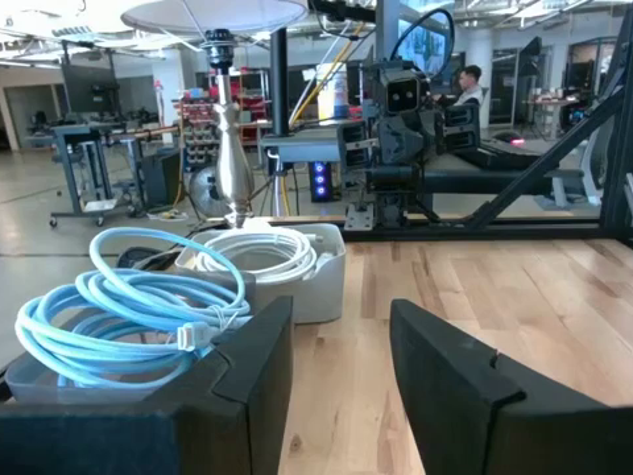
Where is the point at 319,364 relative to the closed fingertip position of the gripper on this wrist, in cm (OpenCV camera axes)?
(-0.4, 8.9, 25.8)

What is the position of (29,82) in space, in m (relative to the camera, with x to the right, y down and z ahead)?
(-2.994, -1.618, 4.334)

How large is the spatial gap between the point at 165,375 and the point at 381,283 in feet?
0.932

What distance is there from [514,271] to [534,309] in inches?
3.47

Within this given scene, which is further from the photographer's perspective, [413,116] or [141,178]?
[141,178]

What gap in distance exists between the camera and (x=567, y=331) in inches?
15.27

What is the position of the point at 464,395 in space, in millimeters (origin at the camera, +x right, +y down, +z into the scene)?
(23, 25, 67)

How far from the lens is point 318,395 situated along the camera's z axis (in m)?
0.333

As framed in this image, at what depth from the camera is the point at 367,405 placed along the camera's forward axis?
0.320m

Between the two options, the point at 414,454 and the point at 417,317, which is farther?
the point at 414,454

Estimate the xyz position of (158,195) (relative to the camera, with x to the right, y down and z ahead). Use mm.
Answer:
(-1365, -360, 3649)

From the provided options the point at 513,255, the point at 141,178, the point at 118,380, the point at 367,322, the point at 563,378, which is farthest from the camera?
the point at 141,178

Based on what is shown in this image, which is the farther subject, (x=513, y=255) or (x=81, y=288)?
(x=513, y=255)

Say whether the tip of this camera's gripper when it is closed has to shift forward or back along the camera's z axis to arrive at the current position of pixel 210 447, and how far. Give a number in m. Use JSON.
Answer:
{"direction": "back", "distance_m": 0.066}

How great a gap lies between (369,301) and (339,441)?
0.189 m

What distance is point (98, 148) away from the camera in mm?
3522

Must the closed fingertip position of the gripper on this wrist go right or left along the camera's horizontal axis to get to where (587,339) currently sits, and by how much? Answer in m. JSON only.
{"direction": "right", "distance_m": 0.230}

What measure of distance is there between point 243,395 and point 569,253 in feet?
1.912

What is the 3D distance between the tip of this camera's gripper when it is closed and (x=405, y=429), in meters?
0.225

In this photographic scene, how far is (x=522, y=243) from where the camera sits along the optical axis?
58.4cm

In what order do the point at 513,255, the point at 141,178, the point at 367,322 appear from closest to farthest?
1. the point at 367,322
2. the point at 513,255
3. the point at 141,178

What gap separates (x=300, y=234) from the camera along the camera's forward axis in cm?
46.8

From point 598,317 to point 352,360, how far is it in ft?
0.781

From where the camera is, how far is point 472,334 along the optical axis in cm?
39.7

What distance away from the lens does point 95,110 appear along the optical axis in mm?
3495

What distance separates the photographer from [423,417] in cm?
8.2

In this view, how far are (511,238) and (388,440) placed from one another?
1.382 ft
